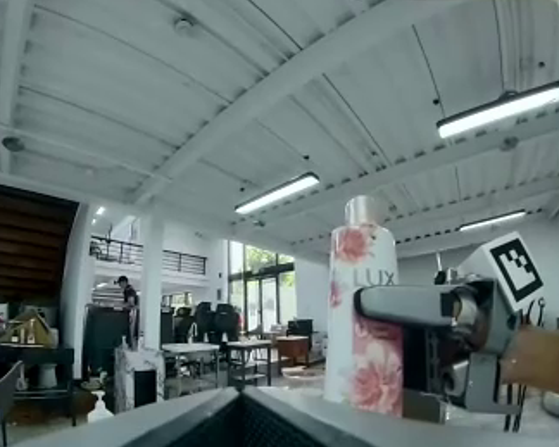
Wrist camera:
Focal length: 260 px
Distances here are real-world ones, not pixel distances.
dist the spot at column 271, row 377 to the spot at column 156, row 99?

4.63 meters

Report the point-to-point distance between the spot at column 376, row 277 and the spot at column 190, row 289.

5.12 meters

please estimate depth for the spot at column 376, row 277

0.22 meters

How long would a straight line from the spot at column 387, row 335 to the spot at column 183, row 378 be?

3.92 meters

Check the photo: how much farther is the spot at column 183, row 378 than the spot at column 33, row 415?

1.69 meters

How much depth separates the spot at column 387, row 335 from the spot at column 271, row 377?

4.07 meters

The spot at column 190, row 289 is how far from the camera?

4.83 meters

